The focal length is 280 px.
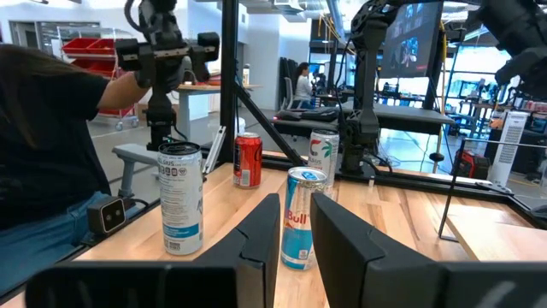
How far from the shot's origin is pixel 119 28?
12.088ft

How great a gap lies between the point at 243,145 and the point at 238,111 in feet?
0.737

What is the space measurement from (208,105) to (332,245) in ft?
12.153

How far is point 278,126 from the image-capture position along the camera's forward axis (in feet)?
3.893

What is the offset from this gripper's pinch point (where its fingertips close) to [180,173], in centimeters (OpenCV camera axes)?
(-12.4, 0.3, 23.8)

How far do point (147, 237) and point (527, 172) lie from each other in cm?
460.0

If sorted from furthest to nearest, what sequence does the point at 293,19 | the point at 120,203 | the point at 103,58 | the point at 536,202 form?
the point at 293,19
the point at 103,58
the point at 536,202
the point at 120,203

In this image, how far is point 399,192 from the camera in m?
0.686

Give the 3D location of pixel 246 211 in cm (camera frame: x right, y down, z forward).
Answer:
(-4.7, 10.5, 52.7)

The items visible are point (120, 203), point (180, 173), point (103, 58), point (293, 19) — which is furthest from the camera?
point (293, 19)

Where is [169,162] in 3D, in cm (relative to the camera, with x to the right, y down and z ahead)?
(-12.6, 0.7, 34.2)

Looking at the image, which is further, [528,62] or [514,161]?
[514,161]

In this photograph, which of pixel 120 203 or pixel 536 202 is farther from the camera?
pixel 536 202

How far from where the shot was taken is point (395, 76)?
3.979 feet

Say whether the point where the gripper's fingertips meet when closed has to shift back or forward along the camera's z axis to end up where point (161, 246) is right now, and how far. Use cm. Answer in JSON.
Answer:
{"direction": "forward", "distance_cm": 29.3}

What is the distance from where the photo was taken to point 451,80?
4269 mm

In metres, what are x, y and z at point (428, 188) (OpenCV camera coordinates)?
(0.404, 0.083, 0.706)

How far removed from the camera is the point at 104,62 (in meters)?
3.542

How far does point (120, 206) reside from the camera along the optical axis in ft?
1.415

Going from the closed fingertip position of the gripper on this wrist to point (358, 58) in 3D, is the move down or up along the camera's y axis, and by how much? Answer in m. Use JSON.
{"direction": "up", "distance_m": 0.259}

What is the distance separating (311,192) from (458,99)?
4811 millimetres

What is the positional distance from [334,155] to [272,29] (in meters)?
4.706

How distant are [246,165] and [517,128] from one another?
3.792 m

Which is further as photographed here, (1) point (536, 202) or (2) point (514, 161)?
(2) point (514, 161)

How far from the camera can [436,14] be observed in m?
0.893

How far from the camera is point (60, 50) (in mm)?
3727

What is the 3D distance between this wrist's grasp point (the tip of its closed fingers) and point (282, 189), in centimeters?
53.6
